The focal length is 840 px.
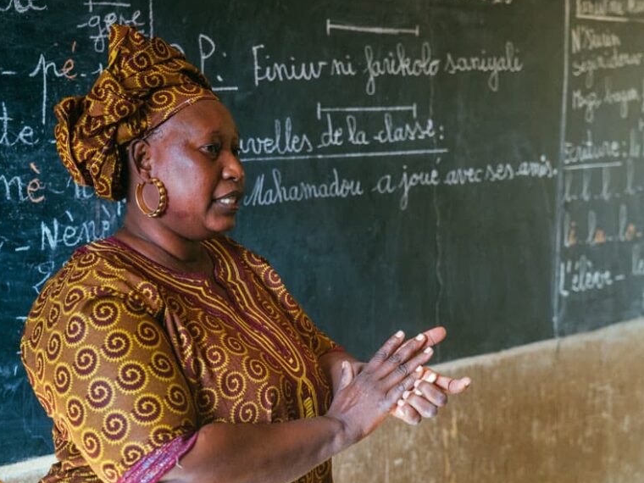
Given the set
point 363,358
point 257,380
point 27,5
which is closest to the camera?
point 257,380

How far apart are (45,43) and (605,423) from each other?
333 cm

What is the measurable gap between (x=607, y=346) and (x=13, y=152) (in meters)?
3.11

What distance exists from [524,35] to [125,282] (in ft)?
9.20

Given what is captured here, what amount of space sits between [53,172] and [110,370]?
1.30 meters

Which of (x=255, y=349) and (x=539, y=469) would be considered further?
(x=539, y=469)

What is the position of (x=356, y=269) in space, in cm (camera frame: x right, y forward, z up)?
(13, 332, -11)

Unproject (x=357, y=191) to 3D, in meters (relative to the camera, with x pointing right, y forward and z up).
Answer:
(0.14, 3.28, 0.20)

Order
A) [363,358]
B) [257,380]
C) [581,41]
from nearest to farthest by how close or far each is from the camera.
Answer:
[257,380] < [363,358] < [581,41]

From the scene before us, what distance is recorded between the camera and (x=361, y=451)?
3.41 meters

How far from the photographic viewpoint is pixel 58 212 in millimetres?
2538

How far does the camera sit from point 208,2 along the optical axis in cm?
280

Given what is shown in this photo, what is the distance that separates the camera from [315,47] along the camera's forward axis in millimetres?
3098

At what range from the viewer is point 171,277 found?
1641 millimetres

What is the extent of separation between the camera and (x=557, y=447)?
4.15 m

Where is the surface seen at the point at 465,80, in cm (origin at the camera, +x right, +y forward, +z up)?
(61, 360, 68)

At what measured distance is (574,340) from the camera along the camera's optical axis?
4.15 m

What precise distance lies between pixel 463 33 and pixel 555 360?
1632 millimetres

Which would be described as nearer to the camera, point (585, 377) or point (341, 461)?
point (341, 461)

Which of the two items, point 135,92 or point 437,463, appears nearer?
point 135,92

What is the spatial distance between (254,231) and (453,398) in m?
1.29

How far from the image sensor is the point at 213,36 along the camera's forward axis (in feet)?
9.24

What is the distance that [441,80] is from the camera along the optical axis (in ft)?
11.5
